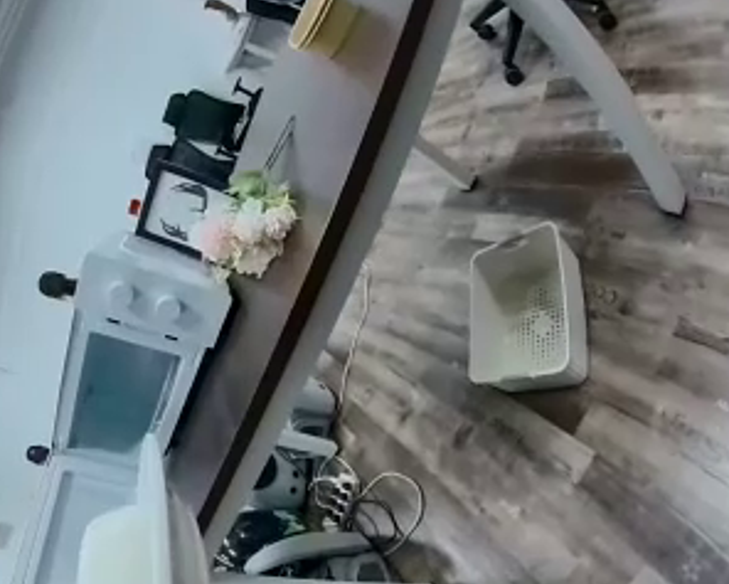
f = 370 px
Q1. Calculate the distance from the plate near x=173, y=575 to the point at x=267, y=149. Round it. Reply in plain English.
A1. The distance separating the plate near x=173, y=575 and the point at x=267, y=149 is roughly 80 cm.

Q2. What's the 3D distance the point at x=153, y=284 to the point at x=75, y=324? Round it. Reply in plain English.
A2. The direct distance between the point at x=153, y=284 and the point at x=75, y=324 works out to 17 cm.

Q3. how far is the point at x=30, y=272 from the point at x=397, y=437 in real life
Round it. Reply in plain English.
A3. Going straight from the point at x=397, y=437 to the point at x=30, y=272 covers 358 cm.

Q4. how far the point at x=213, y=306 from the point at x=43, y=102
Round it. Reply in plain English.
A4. The real-world distance between the point at x=213, y=306 and the point at x=43, y=102 is approximately 367 cm.

